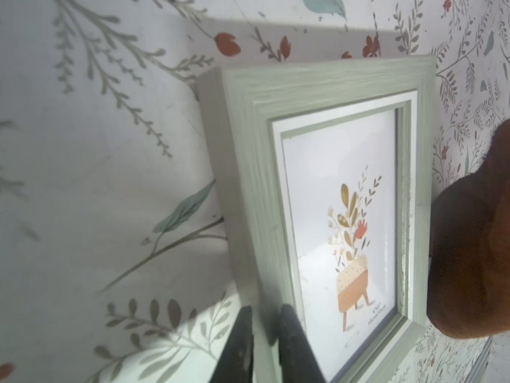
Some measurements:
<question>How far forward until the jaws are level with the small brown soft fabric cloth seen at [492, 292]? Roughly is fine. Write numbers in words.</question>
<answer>fifty-five millimetres</answer>
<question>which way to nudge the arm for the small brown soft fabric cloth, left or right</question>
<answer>right</answer>
